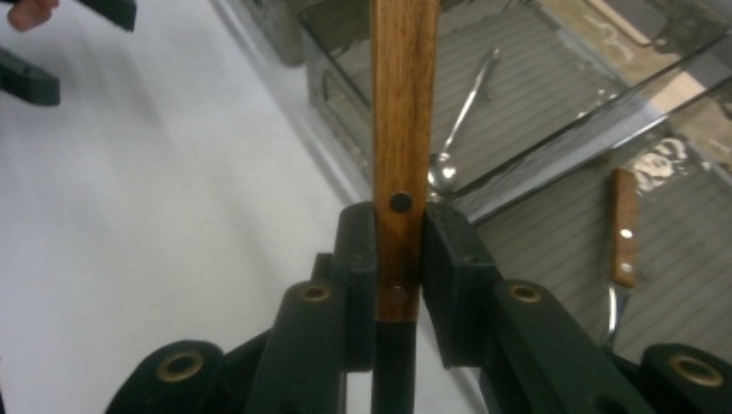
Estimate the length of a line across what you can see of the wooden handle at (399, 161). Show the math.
Actual span ≈ 1.2 cm
Edges: (373, 161), (427, 161)
Span in the image = 427 - 373 = 54 px
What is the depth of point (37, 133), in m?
0.27
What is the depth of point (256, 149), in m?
0.28
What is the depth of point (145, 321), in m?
0.22
